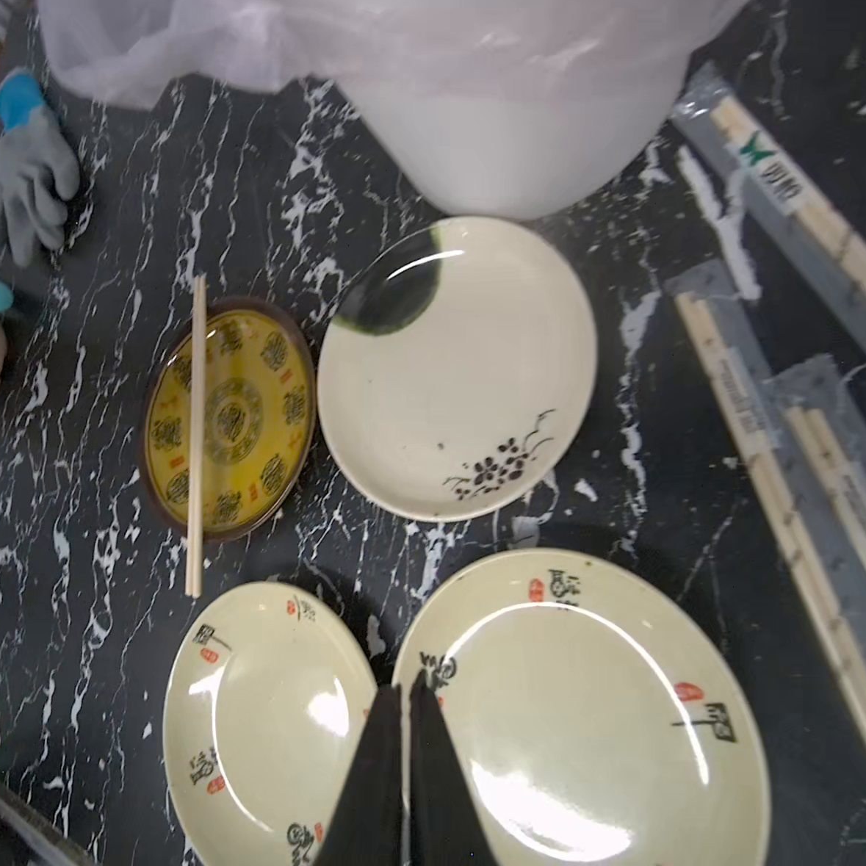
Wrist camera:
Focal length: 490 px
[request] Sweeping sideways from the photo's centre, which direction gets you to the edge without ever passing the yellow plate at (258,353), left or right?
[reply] right
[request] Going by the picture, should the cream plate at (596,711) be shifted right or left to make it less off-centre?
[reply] left
